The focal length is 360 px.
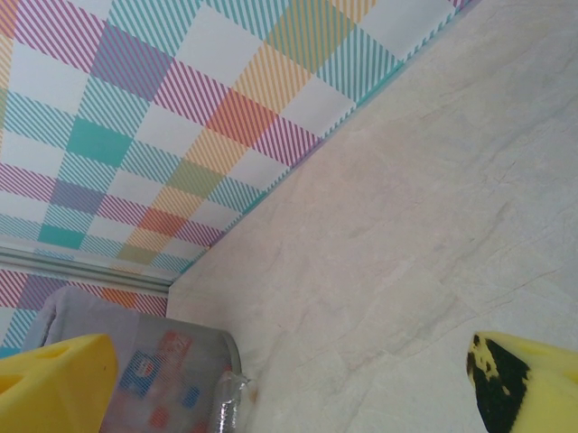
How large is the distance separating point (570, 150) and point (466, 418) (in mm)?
236

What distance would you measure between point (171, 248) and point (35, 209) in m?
0.298

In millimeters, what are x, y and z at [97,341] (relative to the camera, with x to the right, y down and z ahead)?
(-46, 30, 86)

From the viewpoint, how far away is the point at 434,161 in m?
0.392

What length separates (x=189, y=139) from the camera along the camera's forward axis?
60.0cm

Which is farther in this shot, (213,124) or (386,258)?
(213,124)

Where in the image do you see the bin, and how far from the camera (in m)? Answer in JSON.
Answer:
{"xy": [153, 370], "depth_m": 0.503}

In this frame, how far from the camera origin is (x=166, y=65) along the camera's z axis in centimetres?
48.7

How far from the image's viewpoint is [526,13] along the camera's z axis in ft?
1.156

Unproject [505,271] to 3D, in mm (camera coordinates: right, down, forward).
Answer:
(188, 46, 300)

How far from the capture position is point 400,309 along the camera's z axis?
0.373 m

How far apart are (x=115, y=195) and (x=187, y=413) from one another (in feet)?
1.419

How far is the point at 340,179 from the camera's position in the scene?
0.518 m

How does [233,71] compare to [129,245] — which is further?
[129,245]

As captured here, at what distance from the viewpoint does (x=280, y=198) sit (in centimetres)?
64.5

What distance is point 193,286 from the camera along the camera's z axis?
2.824 feet

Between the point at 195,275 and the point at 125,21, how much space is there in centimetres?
58.3

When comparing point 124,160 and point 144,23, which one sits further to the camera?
point 124,160
